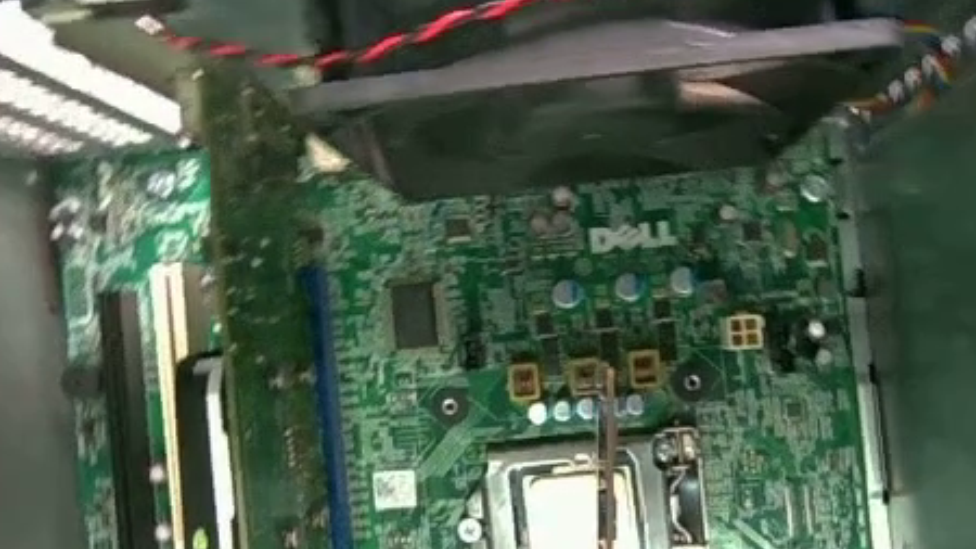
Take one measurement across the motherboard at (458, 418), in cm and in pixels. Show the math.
Physical size ≈ 24.2 cm
Edge pixels: (81, 453), (854, 383)
Apparent size = √((854 - 81)² + (453 - 383)²) = 776 px
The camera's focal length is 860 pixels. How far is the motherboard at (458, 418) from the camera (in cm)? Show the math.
Depth = focal length · physical size / apparent size = 860 · 24.2 / 776 = 26.8 cm
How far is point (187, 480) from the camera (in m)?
0.20
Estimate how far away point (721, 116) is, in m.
0.18
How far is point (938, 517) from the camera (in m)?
0.23
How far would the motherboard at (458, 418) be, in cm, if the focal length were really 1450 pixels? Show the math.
Depth = focal length · physical size / apparent size = 1450 · 24.2 / 776 = 45.2 cm
